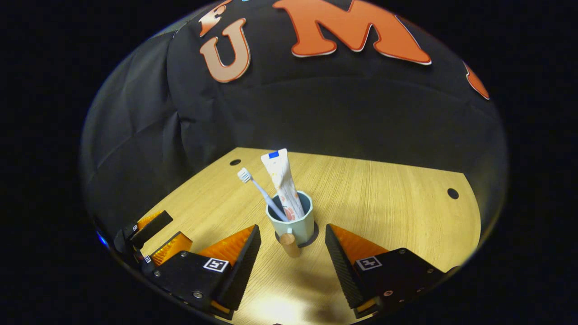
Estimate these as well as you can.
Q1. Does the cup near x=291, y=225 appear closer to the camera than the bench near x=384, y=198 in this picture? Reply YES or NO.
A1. YES

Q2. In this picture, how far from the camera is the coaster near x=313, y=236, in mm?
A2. approximately 247 mm

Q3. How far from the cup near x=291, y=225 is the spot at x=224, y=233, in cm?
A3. approximately 19.7 cm

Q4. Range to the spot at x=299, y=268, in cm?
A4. approximately 19.4 cm

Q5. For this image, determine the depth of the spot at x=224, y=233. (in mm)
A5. approximately 282 mm

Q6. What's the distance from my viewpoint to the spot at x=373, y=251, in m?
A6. approximately 0.077 m

